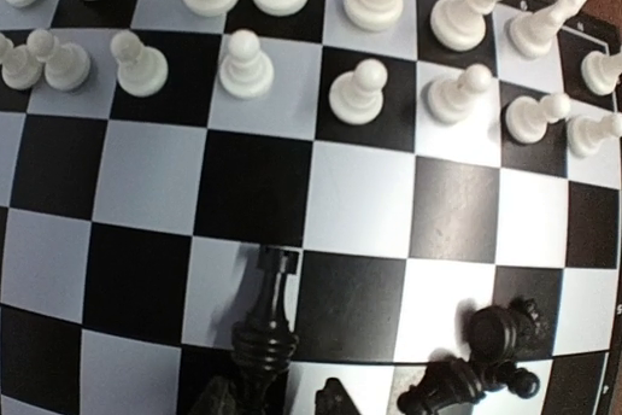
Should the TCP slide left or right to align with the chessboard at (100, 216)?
left
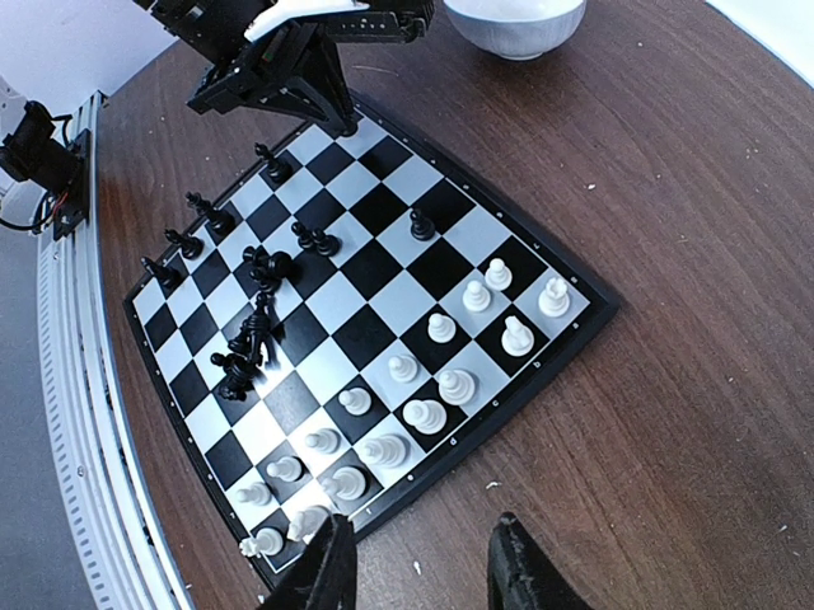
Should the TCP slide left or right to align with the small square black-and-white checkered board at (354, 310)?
left
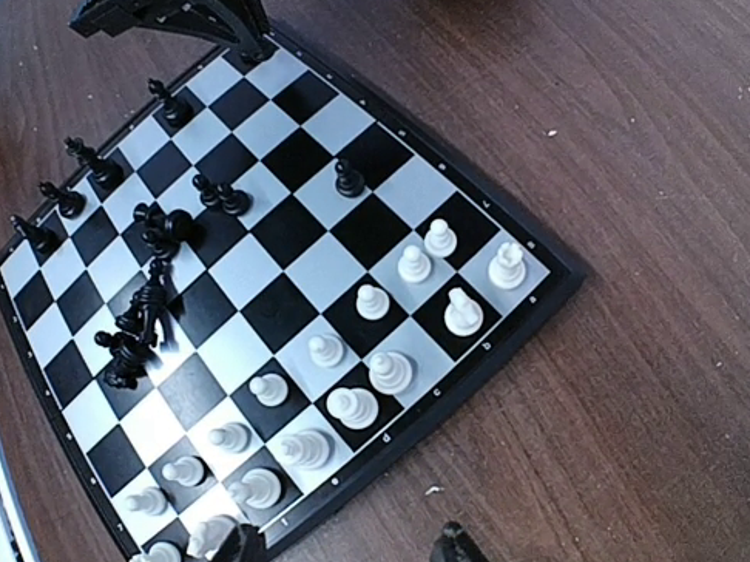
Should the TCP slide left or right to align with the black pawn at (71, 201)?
left
